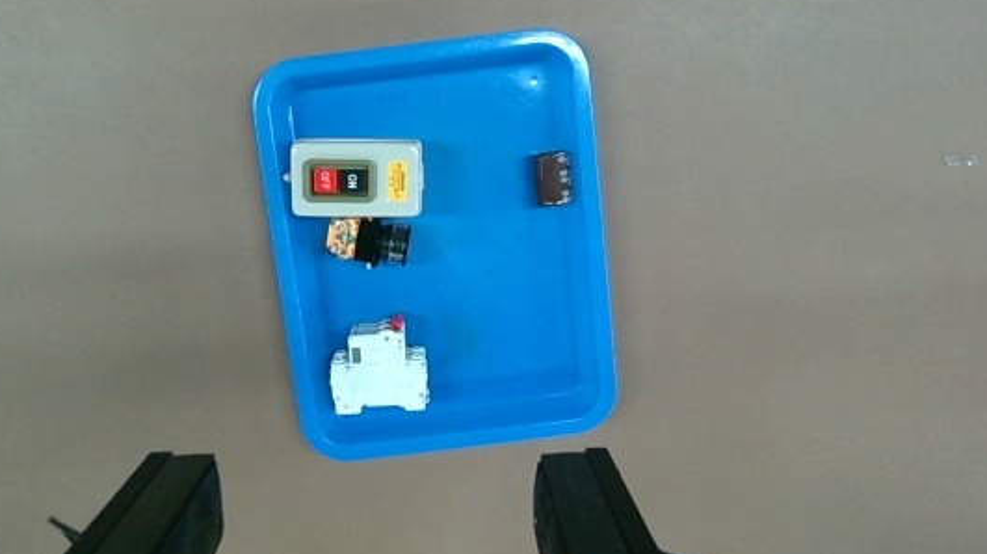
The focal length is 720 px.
depth from camera for the blue tray at (502, 283)
(Unit: cm)
61.2 cm
Find the true width of the blue tray at (502, 283). (Unit: cm)
26.2 cm
